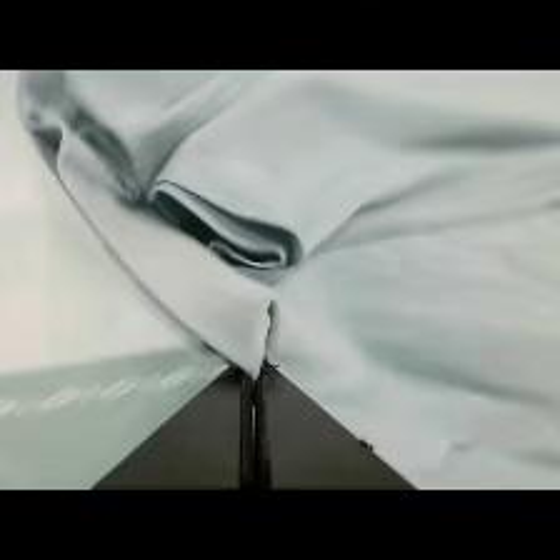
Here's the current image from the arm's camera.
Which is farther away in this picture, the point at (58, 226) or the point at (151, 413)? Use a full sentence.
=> Depth comparison of the point at (58, 226) and the point at (151, 413): the farther is the point at (151, 413).
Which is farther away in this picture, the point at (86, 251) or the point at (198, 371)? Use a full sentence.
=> Depth comparison of the point at (86, 251) and the point at (198, 371): the farther is the point at (198, 371).
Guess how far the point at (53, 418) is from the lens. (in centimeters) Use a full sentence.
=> The camera is separated from the point at (53, 418) by 34.9cm.
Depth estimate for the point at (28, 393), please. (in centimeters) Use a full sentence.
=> The estimated depth of the point at (28, 393) from the camera is 33.9cm.
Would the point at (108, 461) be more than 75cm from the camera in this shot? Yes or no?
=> no
